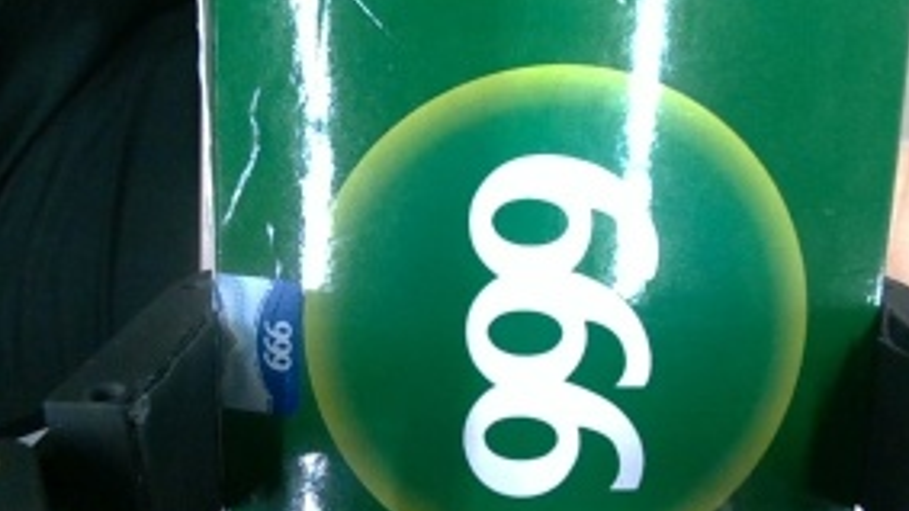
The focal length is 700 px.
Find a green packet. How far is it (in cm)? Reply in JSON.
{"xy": [554, 107], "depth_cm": 7.0}
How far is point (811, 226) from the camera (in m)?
0.075
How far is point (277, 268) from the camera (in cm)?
7.4
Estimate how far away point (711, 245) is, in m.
0.073
